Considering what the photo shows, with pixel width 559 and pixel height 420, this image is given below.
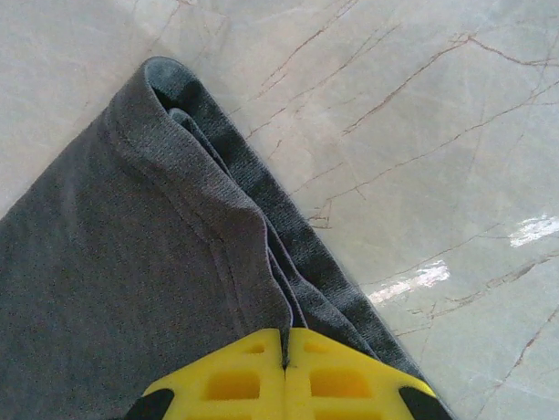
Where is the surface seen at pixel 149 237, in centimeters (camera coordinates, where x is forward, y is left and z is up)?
(12.9, 4.7, -1.0)

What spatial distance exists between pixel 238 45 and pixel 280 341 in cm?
8.3

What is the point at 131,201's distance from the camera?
12.7 cm

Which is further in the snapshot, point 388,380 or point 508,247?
point 508,247

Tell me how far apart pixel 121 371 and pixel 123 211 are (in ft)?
0.238

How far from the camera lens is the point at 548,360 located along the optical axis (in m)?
0.112

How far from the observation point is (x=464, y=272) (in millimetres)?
110

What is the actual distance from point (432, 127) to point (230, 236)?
7.0 cm

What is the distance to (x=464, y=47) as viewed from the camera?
0.091 meters

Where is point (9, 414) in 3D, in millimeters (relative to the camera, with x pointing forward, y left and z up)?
(179, 137, -104)

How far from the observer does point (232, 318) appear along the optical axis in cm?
12.6

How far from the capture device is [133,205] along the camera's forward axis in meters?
0.128

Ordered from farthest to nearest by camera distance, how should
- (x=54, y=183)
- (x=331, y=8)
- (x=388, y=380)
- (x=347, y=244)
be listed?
(x=54, y=183), (x=347, y=244), (x=331, y=8), (x=388, y=380)

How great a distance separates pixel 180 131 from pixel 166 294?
2.48 inches

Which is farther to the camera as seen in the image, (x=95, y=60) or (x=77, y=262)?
(x=77, y=262)

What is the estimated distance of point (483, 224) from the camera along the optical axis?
0.340 feet

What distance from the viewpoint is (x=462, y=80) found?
0.306 feet

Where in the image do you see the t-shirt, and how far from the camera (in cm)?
[109, 268], 13.9 cm
